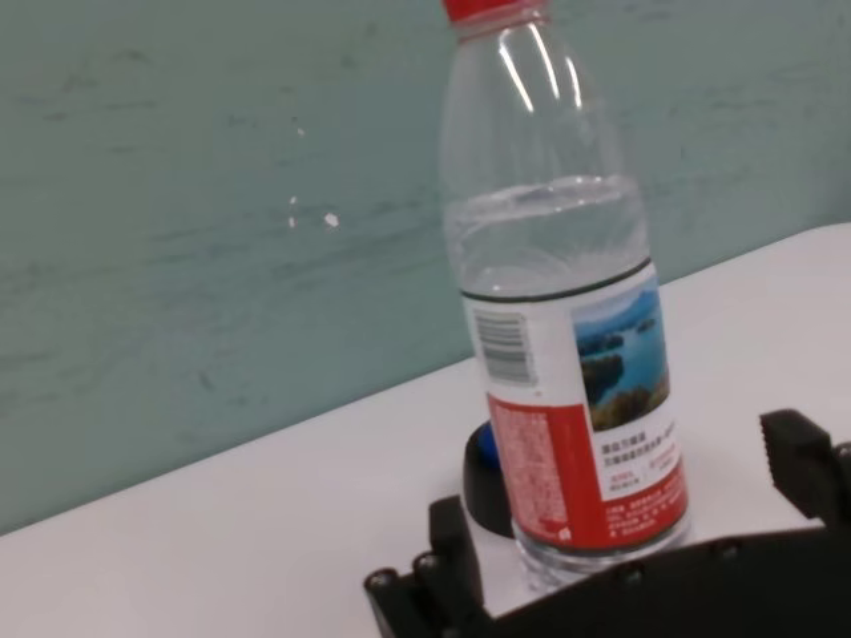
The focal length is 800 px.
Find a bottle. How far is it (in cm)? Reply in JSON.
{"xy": [545, 226], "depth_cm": 23.8}
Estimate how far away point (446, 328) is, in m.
0.578
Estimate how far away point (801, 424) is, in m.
0.192
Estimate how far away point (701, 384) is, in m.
0.463
